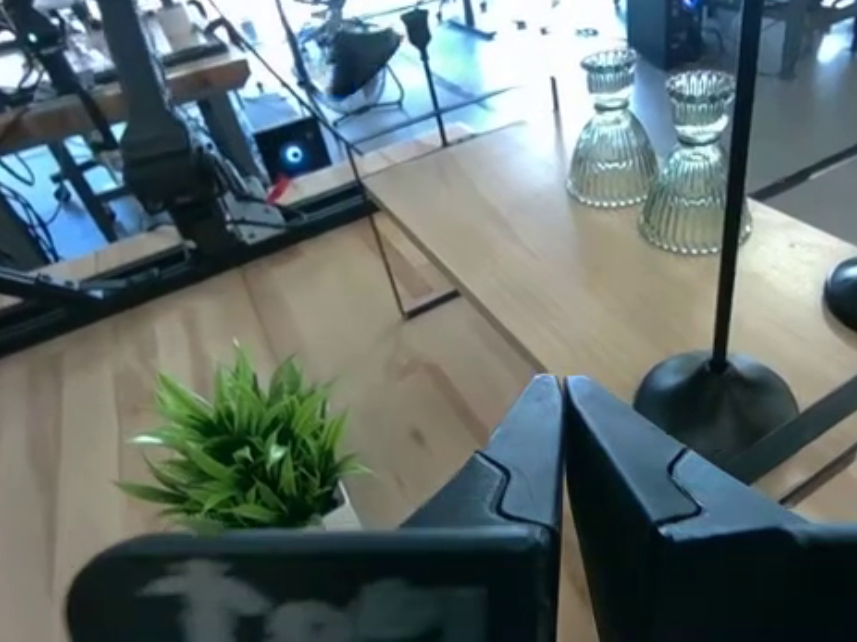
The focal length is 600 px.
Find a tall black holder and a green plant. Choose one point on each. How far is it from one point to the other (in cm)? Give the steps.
Tall black holder: pixel (713, 395), depth ≈ 24.2 cm
Green plant: pixel (252, 469), depth ≈ 30.1 cm
Difference across the image ≈ 21.7 cm
Depth difference = 30.1 - 24.2 = 5.9 cm
Total distance = √(difference across the image² + depth difference²) = √(21.7² + 5.9²) = 22.5 cm
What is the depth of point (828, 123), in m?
2.670
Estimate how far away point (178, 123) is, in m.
0.618
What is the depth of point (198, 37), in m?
1.605
